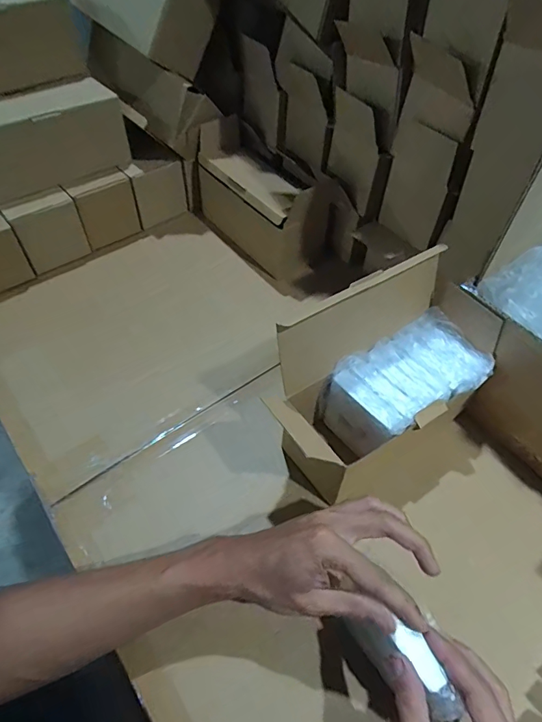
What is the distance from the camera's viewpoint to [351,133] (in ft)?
1.946

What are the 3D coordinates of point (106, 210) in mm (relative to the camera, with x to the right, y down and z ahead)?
(-251, -230, 676)

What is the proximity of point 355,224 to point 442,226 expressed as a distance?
13.7 centimetres

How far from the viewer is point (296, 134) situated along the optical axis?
702mm

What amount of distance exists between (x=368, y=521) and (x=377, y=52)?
19.87 inches

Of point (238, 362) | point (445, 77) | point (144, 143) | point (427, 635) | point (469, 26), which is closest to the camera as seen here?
point (427, 635)

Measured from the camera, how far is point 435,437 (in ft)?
1.685

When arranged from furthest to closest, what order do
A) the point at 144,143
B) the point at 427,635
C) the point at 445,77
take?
the point at 144,143 > the point at 445,77 > the point at 427,635

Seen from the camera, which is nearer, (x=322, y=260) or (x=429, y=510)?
(x=429, y=510)

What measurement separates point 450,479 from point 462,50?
43.4 centimetres

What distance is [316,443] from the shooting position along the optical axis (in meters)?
0.431

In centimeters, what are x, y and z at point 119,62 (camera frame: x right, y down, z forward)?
(-21.0, -41.4, 61.5)

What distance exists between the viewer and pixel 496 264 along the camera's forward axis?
450mm

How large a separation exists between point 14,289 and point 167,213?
0.878 ft

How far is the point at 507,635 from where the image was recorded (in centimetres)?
40.0

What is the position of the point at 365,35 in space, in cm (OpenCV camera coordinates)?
(10.8, -37.3, 50.7)

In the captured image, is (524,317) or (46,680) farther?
(524,317)

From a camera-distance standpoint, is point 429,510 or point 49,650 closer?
point 49,650

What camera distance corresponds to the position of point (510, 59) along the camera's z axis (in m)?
0.405

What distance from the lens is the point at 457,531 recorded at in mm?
456

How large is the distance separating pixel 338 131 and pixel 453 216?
0.198 m

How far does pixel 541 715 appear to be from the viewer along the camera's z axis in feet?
1.191
